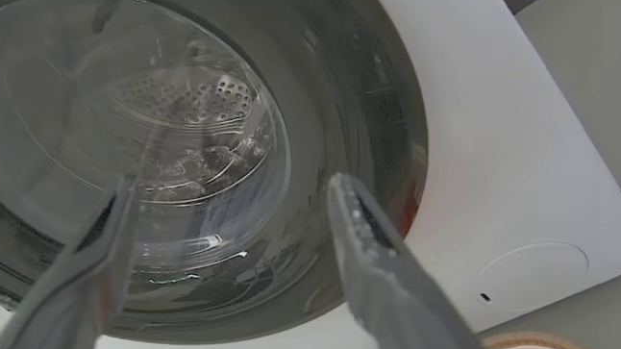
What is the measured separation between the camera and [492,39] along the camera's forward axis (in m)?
0.370

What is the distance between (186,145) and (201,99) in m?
0.061

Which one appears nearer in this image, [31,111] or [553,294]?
[31,111]

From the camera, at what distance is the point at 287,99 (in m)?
0.359

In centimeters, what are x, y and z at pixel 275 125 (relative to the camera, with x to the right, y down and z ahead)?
(-3.1, -4.3, 40.9)

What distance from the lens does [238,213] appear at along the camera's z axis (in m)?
0.485

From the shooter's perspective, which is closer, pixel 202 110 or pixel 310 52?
pixel 310 52

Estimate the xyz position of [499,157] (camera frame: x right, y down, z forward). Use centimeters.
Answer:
(16.0, -1.6, 44.5)

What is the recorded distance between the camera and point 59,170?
47.0cm

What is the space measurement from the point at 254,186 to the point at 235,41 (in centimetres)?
17.8

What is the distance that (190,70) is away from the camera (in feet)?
1.364

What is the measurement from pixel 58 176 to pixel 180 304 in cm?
19.4

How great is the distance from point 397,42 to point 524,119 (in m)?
0.172

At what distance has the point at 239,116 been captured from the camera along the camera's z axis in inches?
17.88

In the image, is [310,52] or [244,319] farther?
[244,319]

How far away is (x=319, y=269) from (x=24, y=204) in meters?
0.311

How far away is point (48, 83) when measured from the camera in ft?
1.314

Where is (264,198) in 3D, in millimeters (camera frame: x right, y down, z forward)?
(-46, 23, 461)

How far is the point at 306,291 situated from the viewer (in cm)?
49.1

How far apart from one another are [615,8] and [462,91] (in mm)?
621

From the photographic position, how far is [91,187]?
49.2 cm
